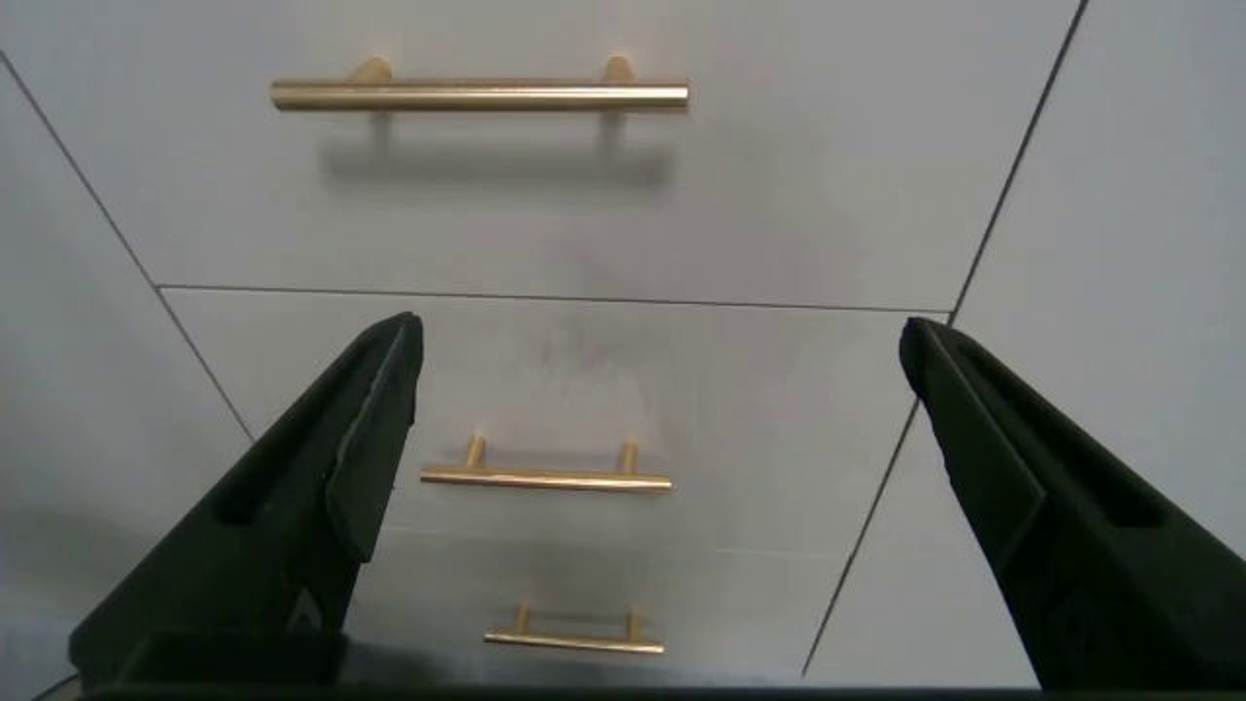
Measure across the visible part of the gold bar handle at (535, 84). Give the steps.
True size ≈ 14.6 cm
Endpoints: (271, 84), (688, 84)
Size in pixels = 688 − 271 = 417 px
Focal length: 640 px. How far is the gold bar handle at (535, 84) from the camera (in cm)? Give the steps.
Depth = focal length × true size / size in pixels = 640 × 14.6 / 417 = 22.4 cm
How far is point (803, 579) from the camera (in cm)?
53.2
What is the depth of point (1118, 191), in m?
0.276
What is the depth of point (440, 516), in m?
0.485
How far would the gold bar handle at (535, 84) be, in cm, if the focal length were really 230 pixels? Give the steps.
Depth = focal length × true size / size in pixels = 230 × 14.6 / 417 = 8.1 cm
